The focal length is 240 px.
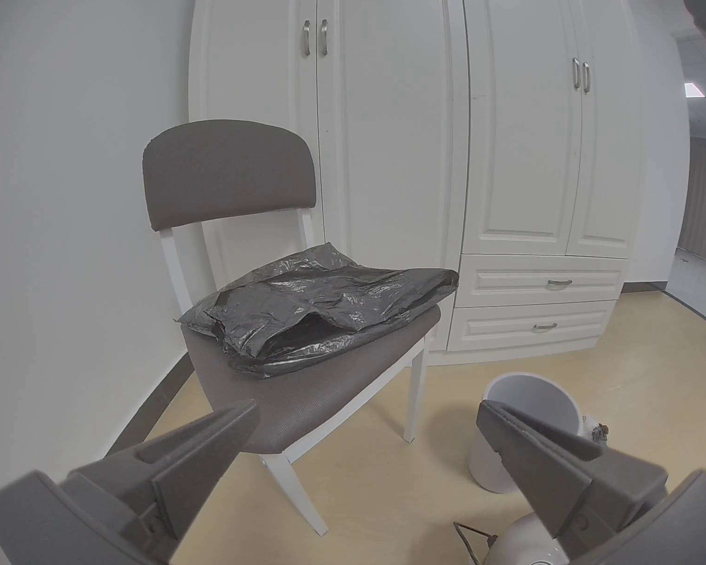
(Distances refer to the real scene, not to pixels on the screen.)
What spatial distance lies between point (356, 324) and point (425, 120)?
21.96 inches

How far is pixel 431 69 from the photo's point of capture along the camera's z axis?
1.564 feet

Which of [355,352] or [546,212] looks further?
[546,212]

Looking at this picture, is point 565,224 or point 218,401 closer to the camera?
point 218,401

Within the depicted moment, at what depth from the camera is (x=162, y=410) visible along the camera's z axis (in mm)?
663

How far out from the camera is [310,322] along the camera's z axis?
11.18 inches

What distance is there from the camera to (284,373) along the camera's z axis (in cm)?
26.3

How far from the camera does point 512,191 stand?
585 millimetres

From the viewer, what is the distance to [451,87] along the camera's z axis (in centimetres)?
49.0

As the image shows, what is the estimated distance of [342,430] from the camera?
0.641 meters

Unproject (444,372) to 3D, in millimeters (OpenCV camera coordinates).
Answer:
(337, 336, 826)

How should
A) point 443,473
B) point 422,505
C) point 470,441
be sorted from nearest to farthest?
point 422,505
point 443,473
point 470,441

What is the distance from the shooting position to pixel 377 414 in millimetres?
687

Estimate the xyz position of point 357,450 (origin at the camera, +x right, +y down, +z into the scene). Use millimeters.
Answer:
(7, 460, 576)

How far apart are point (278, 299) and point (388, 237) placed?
1.579 ft

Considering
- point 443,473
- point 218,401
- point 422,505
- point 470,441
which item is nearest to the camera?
point 218,401

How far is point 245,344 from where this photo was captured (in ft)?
0.675

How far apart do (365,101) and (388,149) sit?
0.452ft

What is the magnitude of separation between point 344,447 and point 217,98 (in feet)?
3.428

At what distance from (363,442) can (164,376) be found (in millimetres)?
730

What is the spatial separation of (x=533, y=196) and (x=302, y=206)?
0.666 meters

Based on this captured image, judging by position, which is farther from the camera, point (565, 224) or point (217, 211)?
point (565, 224)

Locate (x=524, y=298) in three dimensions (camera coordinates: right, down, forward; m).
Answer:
(0.593, 0.053, 0.713)
